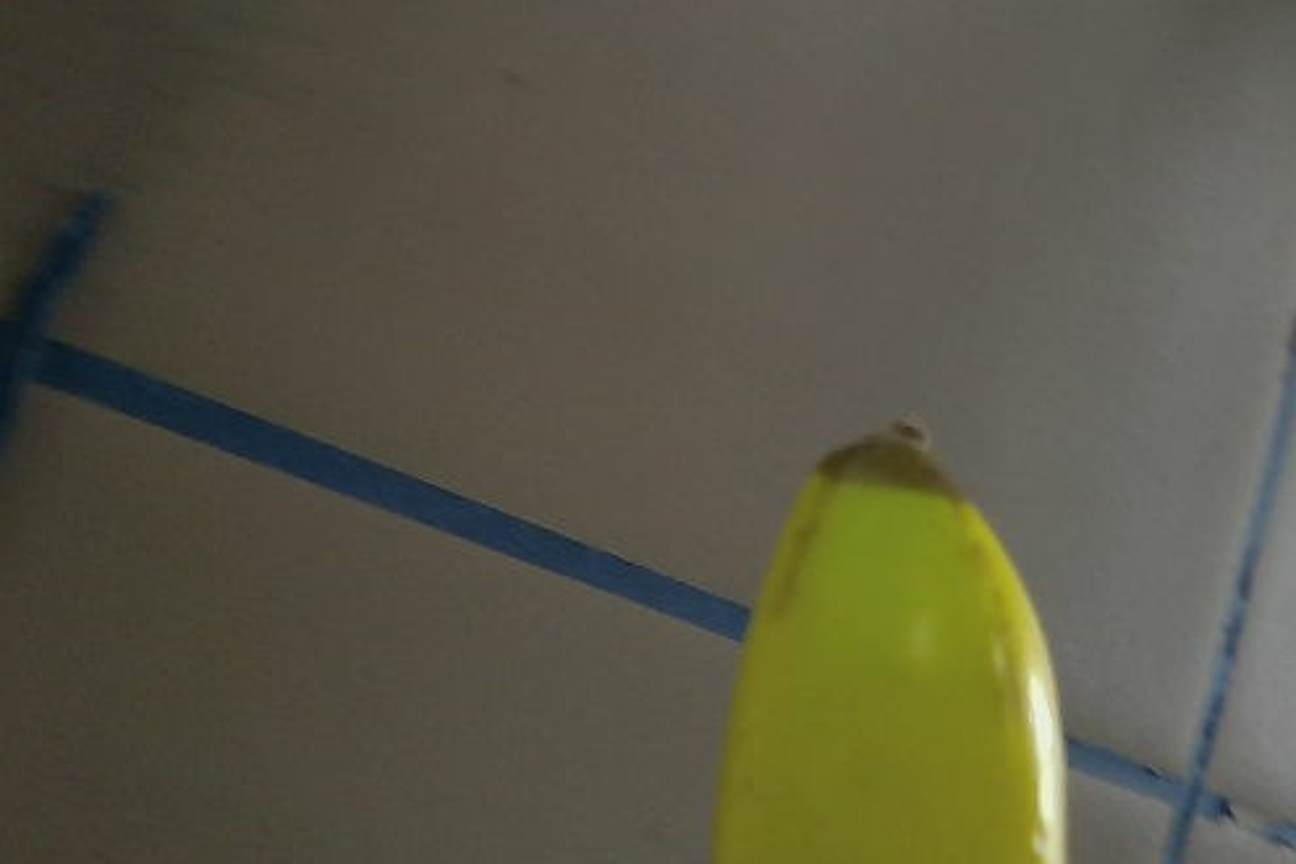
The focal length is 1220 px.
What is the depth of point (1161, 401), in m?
0.462
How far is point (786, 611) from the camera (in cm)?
12.0
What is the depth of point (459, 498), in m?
0.318
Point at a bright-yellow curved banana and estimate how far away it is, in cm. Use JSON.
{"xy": [894, 768], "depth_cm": 10.8}
